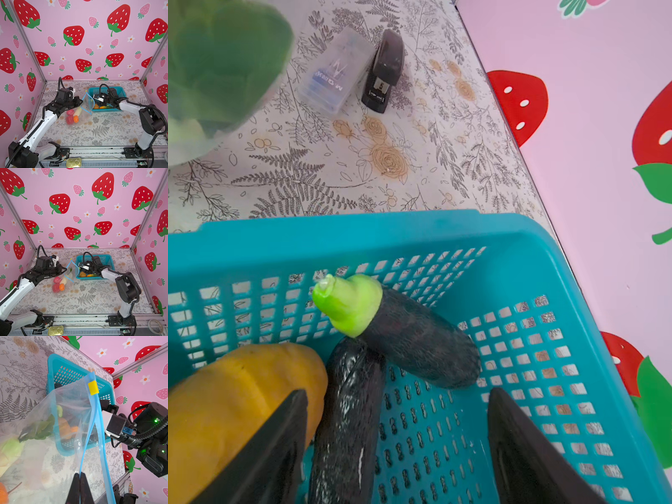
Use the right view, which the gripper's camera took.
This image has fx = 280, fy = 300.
### Please tell me how long the black stapler at pixel (385, 70) is.
about 91 mm

### Determine the physical width of the black stapler at pixel (385, 70).
about 32 mm

